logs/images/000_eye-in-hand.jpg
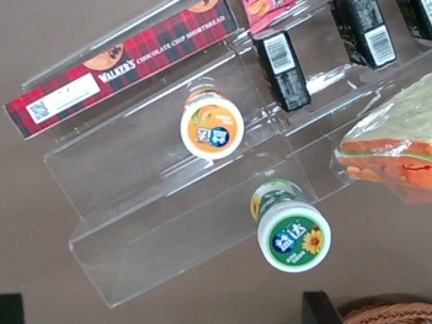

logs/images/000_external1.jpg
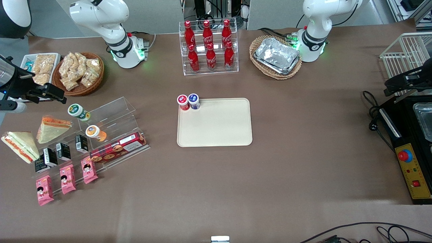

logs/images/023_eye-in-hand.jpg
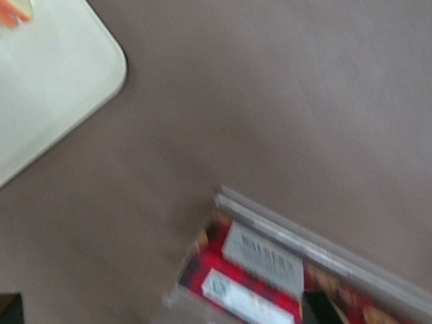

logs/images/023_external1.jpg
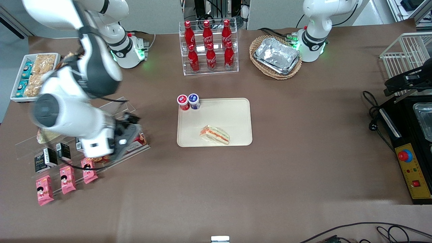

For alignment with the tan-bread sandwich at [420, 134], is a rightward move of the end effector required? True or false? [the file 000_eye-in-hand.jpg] true
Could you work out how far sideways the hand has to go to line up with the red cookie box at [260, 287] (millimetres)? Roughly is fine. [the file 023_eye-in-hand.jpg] 57 millimetres right
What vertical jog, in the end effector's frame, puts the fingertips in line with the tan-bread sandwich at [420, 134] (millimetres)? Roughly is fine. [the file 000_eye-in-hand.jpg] 29 millimetres up
